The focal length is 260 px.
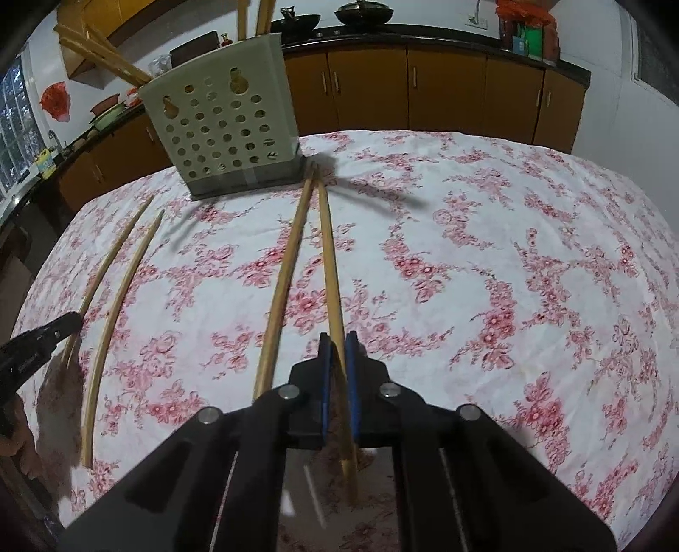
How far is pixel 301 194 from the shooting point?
0.710ft

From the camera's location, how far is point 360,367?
95mm

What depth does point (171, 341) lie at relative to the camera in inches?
5.67

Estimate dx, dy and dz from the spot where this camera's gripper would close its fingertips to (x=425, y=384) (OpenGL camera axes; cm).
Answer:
(4.2, -1.6, 1.4)

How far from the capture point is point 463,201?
19.8cm

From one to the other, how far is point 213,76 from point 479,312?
25.6cm

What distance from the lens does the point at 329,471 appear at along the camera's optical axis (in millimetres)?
94

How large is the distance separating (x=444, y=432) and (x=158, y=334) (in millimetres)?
179

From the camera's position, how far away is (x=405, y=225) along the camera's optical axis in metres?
0.185

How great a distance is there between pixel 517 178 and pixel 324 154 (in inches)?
8.60

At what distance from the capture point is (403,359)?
125 mm

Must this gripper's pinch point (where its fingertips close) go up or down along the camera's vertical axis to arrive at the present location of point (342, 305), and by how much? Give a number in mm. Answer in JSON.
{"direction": "up", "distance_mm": 20}

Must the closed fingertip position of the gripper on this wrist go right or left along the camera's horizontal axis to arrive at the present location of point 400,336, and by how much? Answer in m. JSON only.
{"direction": "right", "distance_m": 0.032}

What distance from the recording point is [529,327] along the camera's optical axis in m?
0.122

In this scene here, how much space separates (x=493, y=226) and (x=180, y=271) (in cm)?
25.3

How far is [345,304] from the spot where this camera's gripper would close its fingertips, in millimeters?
29

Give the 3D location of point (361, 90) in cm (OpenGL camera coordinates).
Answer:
(11.8, 92.0, -104.7)

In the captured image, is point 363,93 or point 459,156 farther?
point 363,93

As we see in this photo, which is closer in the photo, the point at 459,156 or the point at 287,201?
the point at 287,201

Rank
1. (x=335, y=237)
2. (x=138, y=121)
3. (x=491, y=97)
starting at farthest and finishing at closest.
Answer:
(x=138, y=121) > (x=491, y=97) > (x=335, y=237)

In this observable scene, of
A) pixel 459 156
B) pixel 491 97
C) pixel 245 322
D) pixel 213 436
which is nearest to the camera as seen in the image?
pixel 213 436

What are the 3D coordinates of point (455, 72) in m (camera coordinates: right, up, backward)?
(0.580, 1.011, -0.893)

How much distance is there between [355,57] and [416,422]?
136.6 centimetres

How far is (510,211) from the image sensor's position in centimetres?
18.6

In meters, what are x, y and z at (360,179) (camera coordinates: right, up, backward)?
(0.020, 0.089, -0.228)

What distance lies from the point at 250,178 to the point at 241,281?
0.121 m

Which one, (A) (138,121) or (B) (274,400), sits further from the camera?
(A) (138,121)
